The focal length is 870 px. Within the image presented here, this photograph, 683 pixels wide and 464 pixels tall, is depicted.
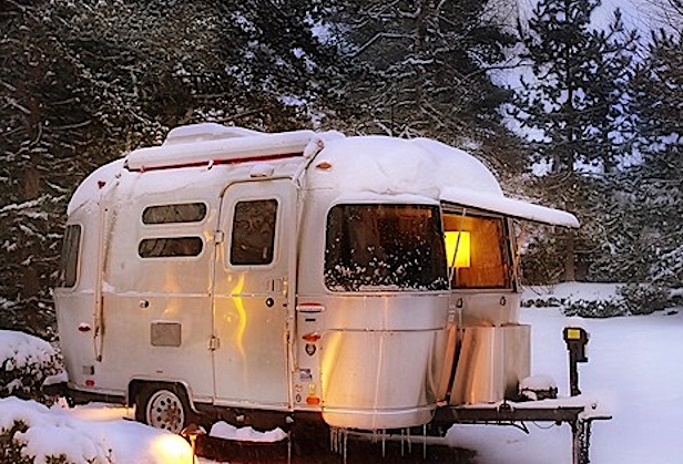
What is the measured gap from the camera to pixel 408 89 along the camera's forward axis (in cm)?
2058

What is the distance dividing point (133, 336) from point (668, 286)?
72.0ft

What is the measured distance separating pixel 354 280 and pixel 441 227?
980 mm

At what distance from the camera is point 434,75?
69.6 ft

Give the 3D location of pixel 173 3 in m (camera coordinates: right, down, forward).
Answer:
(-3.47, -4.71, 18.06)

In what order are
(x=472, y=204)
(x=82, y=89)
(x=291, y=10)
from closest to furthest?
(x=472, y=204) → (x=82, y=89) → (x=291, y=10)

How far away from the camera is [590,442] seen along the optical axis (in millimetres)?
9404

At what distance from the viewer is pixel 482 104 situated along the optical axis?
2346 centimetres

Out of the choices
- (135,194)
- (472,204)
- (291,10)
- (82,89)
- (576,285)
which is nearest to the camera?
(472,204)

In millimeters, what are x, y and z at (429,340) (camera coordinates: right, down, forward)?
(814, 1002, 8070)

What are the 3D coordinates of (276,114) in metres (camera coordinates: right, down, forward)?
(-1.41, -2.56, 19.06)

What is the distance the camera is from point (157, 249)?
9446mm

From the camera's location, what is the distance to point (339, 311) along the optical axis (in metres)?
8.05

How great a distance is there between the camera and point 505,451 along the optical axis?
9.50 metres

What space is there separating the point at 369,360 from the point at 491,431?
3412 millimetres

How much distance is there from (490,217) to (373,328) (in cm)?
220

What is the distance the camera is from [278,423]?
8590mm

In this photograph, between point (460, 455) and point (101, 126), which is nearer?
point (460, 455)

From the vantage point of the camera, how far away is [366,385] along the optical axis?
7.94 m

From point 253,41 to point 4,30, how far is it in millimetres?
5378

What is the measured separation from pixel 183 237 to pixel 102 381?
200cm

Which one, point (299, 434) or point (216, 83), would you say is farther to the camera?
point (216, 83)

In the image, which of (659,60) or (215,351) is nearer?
(215,351)
